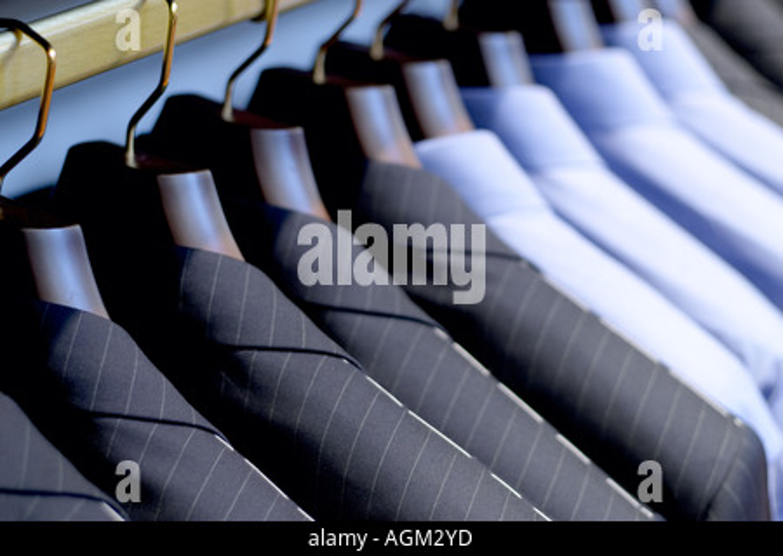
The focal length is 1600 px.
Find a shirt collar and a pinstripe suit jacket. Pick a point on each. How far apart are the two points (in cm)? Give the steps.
Shirt collar: at (531, 125), depth: about 111.6 cm
Pinstripe suit jacket: at (434, 374), depth: about 92.5 cm
Gap across the image: about 17.8 cm
Depth gap = 111.6 - 92.5 = 19.1 cm
Distance = sqrt(gap across the image^2 + depth gap^2) = sqrt(17.8^2 + 19.1^2) = 26.1 cm
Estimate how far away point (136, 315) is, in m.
0.88
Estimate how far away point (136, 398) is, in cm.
81.3
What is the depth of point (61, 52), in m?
0.83
